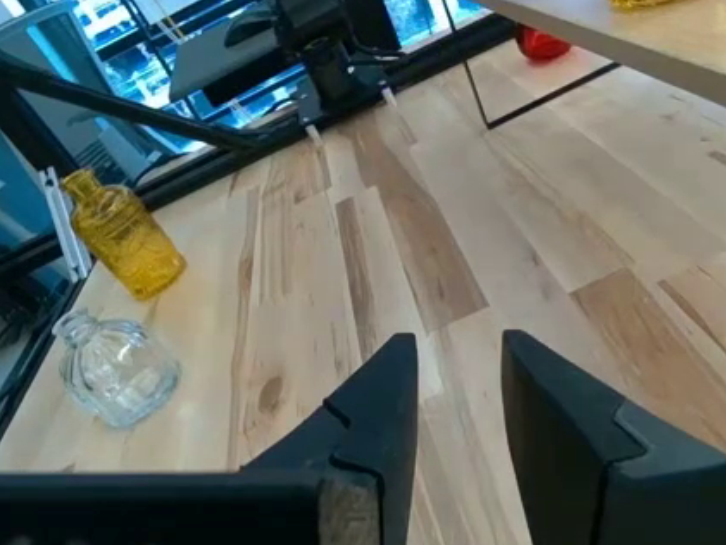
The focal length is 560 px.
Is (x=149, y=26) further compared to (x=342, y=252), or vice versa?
(x=149, y=26)

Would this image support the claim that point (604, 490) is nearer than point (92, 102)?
Yes

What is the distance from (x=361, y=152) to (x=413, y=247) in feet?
0.732

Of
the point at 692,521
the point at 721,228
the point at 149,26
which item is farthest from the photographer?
the point at 149,26

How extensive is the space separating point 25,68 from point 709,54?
715 millimetres

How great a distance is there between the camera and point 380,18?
3.483ft

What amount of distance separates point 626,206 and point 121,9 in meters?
3.548

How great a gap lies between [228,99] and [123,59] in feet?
8.942

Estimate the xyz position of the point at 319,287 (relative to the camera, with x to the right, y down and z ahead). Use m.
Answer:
(-0.033, 0.011, 0.448)

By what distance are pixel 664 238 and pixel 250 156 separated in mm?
556

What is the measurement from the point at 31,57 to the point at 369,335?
1724mm

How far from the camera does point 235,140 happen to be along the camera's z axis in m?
0.731

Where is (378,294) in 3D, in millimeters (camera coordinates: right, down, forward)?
(12, 15, 406)

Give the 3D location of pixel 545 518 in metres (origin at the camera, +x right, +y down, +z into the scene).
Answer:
(0.026, 0.035, 0.079)

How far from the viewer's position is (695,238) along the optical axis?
30.9 centimetres

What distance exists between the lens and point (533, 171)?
43.9cm

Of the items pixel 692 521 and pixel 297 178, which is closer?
pixel 692 521

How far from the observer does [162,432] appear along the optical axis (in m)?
0.395

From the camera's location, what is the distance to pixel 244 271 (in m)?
0.525

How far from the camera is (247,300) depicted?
0.480 m

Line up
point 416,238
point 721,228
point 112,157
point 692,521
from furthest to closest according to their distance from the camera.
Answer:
point 112,157 > point 416,238 > point 721,228 > point 692,521

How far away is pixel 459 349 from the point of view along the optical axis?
1.078 ft

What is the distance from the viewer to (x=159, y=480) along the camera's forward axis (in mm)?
37
